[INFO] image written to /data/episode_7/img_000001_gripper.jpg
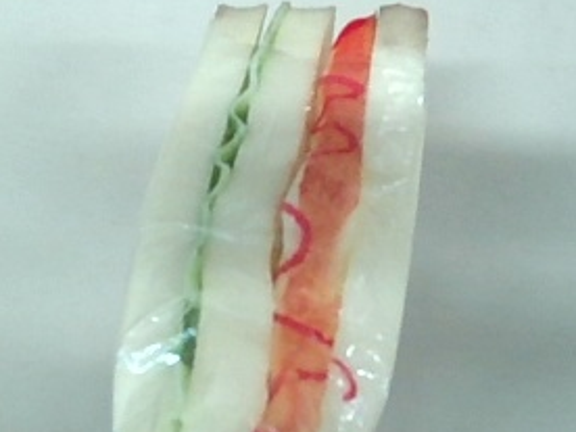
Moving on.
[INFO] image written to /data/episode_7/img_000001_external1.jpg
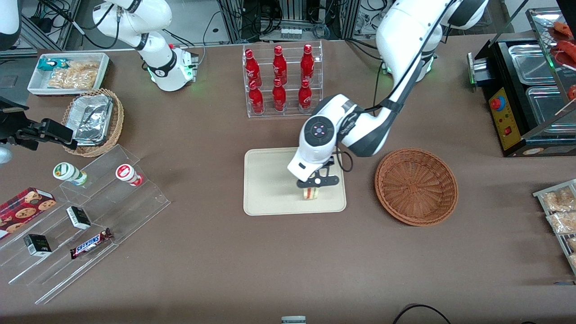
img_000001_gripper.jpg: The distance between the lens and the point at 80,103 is 25.9 centimetres.
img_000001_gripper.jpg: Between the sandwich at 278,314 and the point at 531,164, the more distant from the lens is the point at 531,164.
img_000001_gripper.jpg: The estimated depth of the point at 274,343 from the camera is 12.2 centimetres.
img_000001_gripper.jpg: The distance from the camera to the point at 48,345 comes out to 27.9 centimetres.
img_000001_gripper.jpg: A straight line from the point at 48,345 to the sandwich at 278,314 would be 17.8 centimetres long.
